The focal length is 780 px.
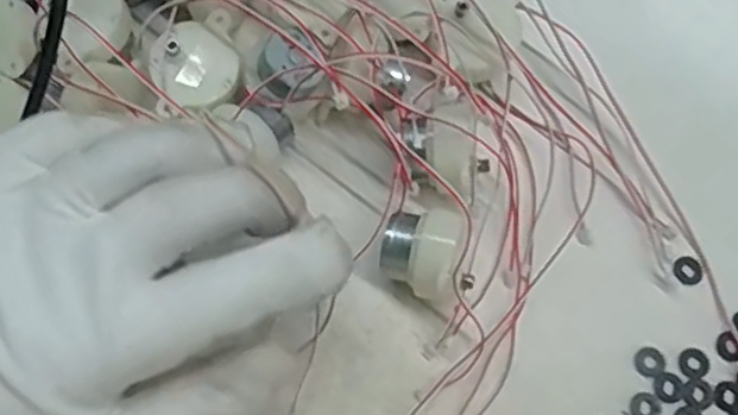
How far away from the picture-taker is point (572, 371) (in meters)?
0.285

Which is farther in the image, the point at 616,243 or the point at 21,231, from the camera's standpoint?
the point at 616,243

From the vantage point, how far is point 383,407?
0.273m

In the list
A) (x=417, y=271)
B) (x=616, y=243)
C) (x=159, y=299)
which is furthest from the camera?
(x=616, y=243)

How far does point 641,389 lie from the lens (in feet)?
0.938

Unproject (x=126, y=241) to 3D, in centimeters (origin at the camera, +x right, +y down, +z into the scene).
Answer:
(-6.9, 1.0, 21.5)

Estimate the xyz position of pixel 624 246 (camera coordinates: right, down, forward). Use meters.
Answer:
(0.092, 0.014, 0.297)

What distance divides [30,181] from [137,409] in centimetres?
7.4

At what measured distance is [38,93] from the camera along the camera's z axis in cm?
24.5

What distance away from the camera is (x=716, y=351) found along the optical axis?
0.292 meters

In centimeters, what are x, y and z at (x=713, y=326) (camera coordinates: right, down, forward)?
(12.2, 4.3, 29.4)

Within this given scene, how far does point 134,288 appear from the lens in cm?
21.0

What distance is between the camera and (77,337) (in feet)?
0.663

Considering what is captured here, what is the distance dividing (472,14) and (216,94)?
0.317 feet

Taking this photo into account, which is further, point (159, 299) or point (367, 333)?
point (367, 333)

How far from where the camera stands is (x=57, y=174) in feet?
0.723

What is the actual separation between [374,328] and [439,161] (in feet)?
0.210

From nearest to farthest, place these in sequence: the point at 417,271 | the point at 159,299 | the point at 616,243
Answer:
the point at 159,299 → the point at 417,271 → the point at 616,243

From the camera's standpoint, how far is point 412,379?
0.907ft

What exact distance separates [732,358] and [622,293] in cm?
4.3

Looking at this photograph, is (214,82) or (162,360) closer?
(162,360)

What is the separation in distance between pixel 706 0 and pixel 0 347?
299 mm

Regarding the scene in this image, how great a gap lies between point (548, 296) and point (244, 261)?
123mm
